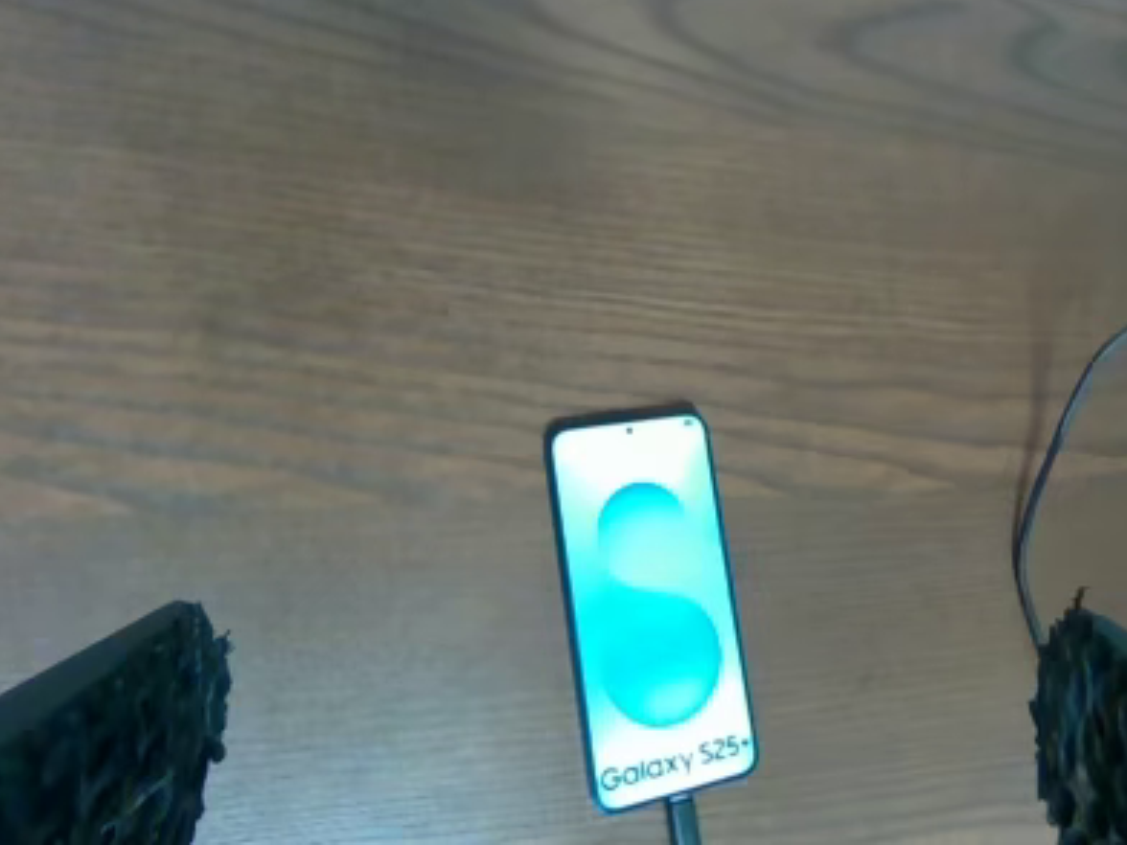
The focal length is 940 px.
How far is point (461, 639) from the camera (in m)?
0.373
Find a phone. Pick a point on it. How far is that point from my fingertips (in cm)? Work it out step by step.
Where the fingertips would meet: at (630, 659), depth ≈ 9.5 cm
Phone: at (642, 547), depth ≈ 40.2 cm
Forward = object depth - fingertip depth = 40.2 - 9.5 = 30.7 cm
Right of the fingertips ≈ 0.2 cm
Down from the fingertips ≈ 6.0 cm
Total distance = √(forward² + right² + down²) = √(30.7² + 0.2² + 6.0²) = 31.3 cm
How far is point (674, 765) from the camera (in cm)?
38.7
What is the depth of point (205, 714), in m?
0.093
